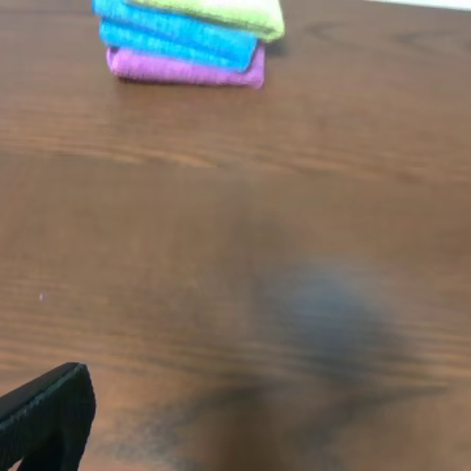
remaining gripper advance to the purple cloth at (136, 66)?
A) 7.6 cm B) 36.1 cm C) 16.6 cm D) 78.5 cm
B) 36.1 cm
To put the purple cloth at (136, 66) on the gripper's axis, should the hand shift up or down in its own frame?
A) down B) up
B) up
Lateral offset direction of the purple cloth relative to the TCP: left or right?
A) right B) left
B) left
